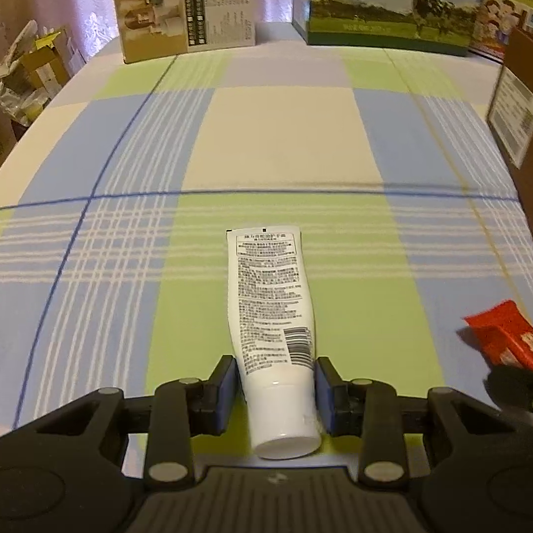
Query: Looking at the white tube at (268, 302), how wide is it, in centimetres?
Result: 3 cm.
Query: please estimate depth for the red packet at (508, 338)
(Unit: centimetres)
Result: 15 cm.
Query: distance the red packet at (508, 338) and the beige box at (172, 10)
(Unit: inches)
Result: 19 in.
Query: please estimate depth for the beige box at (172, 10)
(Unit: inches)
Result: 14 in.
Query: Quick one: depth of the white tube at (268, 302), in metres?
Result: 0.17 m.
